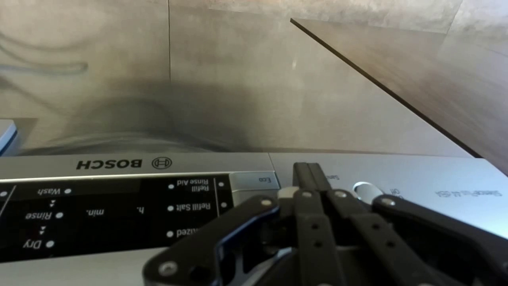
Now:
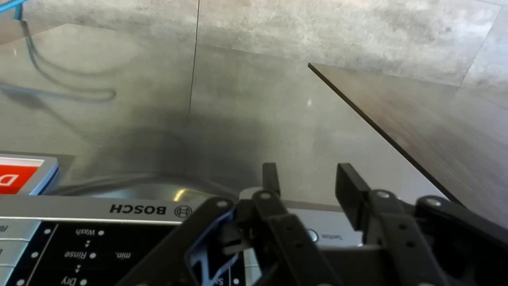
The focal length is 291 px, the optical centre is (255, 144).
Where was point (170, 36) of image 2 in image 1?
out of view
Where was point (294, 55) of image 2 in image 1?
[275, 11]
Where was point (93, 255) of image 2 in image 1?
[59, 214]
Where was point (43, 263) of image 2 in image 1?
[0, 227]
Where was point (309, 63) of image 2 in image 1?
[292, 19]
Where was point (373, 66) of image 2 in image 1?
[358, 18]
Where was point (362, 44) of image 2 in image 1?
out of view
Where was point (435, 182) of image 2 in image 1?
[430, 121]
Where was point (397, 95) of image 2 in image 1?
[385, 44]
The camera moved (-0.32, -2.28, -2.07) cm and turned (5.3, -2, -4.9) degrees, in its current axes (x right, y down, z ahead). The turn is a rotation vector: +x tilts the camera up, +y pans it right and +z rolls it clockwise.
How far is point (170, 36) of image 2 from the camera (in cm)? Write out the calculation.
Same point in image 1: out of view, so can't triangulate
Depth by eye ≈ 82.1 cm
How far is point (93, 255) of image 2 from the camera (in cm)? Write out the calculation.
Same point in image 1: (59, 214)
Lens distortion: small
Corrected for the turn = (59, 214) rotated by (-5.3, 2, 4.9) degrees = (63, 224)
Parallax in y = 224 - 255 = -31 px
Pixels from centre = 224 - 144 = 80 px
Depth = (focal length * move down - pixels from centre * move ahead) / parallax = (291 * (-2.28) - 80 * (-2.07)) / (-31) = (-663.48 - (-165.6)) / (-31) = -497.88 / (-31) = 16.1 cm
